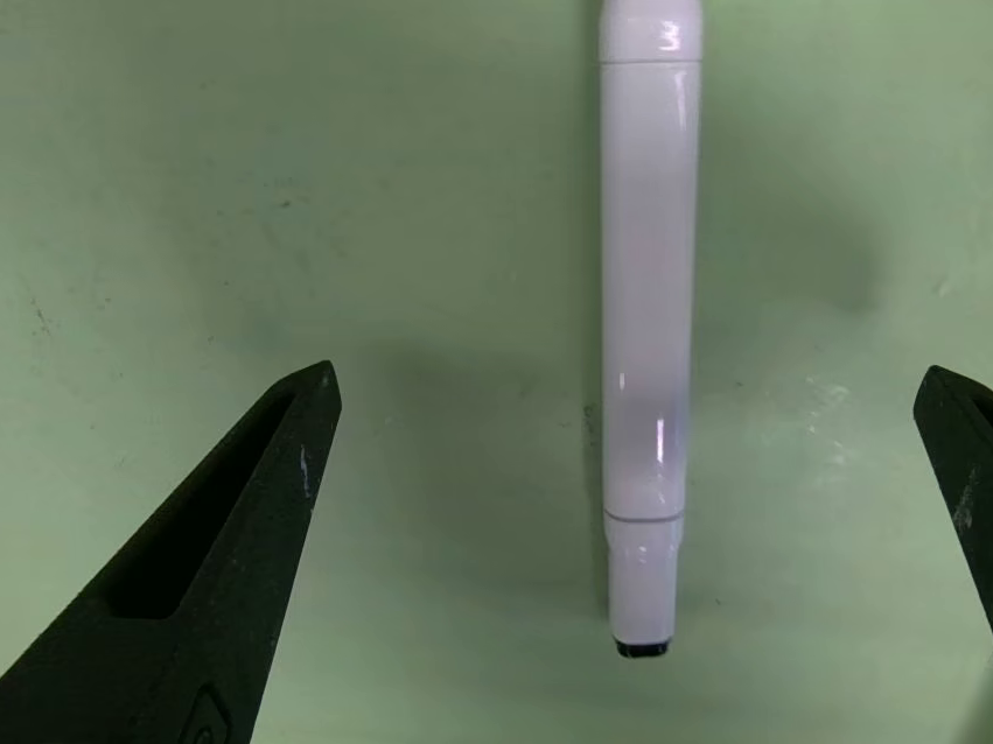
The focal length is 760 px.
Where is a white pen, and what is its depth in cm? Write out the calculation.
Pixel: (650, 293)
Edges: (602, 328), (691, 328)
Size in the image = 691 - 602 = 89 px
Real size ≈ 1.5 cm
Distance = focal length × real size / size in the image = 760 × 1.5 / 89 = 12.8 cm
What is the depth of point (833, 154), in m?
0.13
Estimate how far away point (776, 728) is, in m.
0.19
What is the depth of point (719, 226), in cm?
13.7
